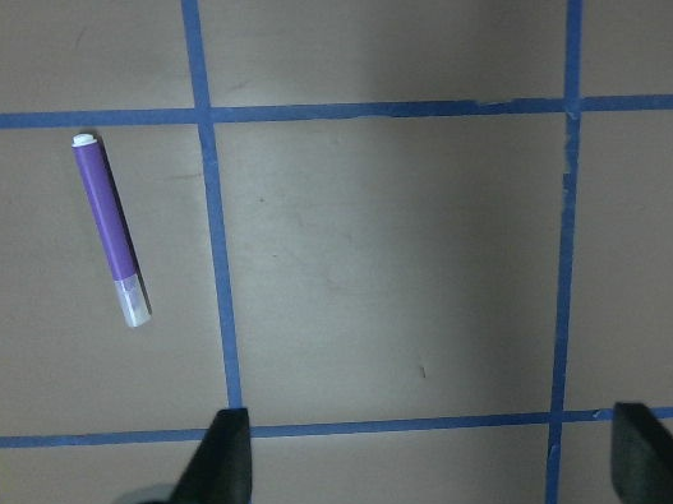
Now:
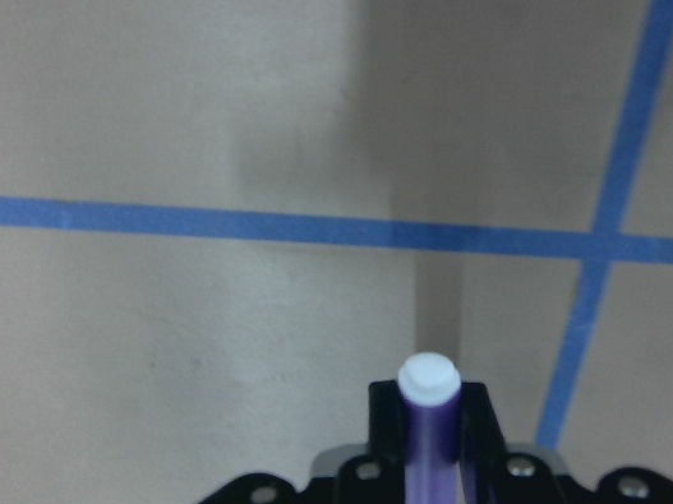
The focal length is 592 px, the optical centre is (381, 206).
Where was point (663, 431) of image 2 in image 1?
[282, 228]
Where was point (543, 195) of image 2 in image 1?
[164, 89]
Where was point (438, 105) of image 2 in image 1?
[99, 47]
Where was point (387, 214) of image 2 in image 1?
[89, 107]
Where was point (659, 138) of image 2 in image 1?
[212, 53]
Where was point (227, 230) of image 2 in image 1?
[12, 123]
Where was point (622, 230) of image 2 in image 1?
[212, 104]
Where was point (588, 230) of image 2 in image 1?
[194, 106]
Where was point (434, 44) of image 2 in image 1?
[89, 18]
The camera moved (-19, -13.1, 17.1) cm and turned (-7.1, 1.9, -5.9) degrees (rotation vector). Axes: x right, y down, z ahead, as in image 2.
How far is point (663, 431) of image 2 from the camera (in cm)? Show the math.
Same point in image 1: (282, 228)
Lens distortion: small
Without the rotation = (282, 228) rotated by (7.1, -1.9, 5.9) degrees = (263, 143)
Shift in x = 263 - 663 = -400 px
Pixels from centre = 263 - 381 = -118 px
Depth = (focal length * move right - pixels from centre * move ahead) / shift = (592 * (-19) - (-118) * 17.1) / (-400) = (-11248 - (-2017.8)) / (-400) = -9230.2 / (-400) = 23.1 cm
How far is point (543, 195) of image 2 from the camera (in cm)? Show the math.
Same point in image 1: (164, 89)
Lens distortion: small
Without the rotation = (164, 89) rotated by (7.1, -1.9, 5.9) degrees = (151, -16)
Shift in x = 151 - 543 = -392 px
Pixels from centre = 151 - 381 = -230 px
Depth = (focal length * move right - pixels from centre * move ahead) / shift = (592 * (-19) - (-230) * 17.1) / (-392) = (-11248 - (-3933)) / (-392) = -7315 / (-392) = 18.7 cm
